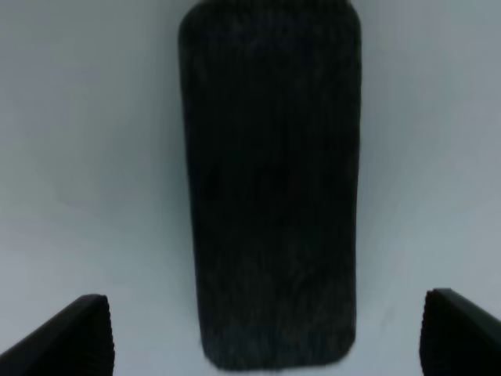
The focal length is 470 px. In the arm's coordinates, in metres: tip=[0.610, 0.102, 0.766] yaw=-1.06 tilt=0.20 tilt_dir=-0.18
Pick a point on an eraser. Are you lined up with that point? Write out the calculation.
Eraser: pixel (270, 180)
Spot straight below the gripper: (254, 265)
Gap right in the picture ≈ 0.005 m
Gap up in the picture ≈ 0.028 m
Picture right, in the arm's axes = (cos(yaw), sin(yaw)) = (cos(-1.06), sin(-1.06)) = (0.489, -0.872)
Picture up, in the arm's axes = (-sin(yaw), cos(yaw)) = (0.872, 0.489)
Move = gap right × picture right + gap up × picture up = 0.005 × (0.489, -0.872) + 0.028 × (0.872, 0.489) = (0.027, 0.009) m
New position = tip + move = (0.610, 0.102) + (0.027, 0.009) = (0.637, 0.111) m
Length of the move = √(0.027² + 0.009²) = 0.028 m
Lined up (within 0.02 m)? 0.028 ≥ 0.02, so no
